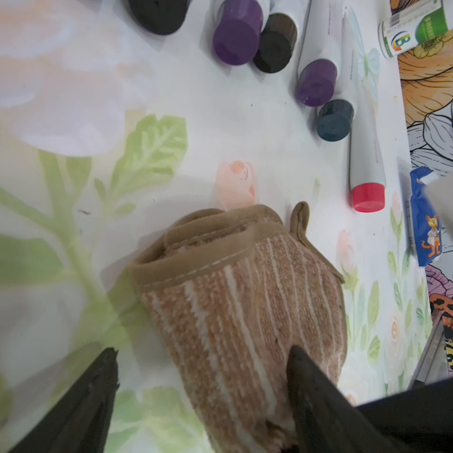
To line the gripper up with the brown striped cloth at <241, 295>, it should move 1.2cm to the right and 2.3cm up.
The gripper is lined up with the tube at <319, 62> once it moves 8.6cm to the right and 10.2cm up.
The depth of the brown striped cloth at <241, 295> is 9.3cm.
Measured along the approach axis, the fingertips are short of the tube at <319, 62> by 16.1cm.
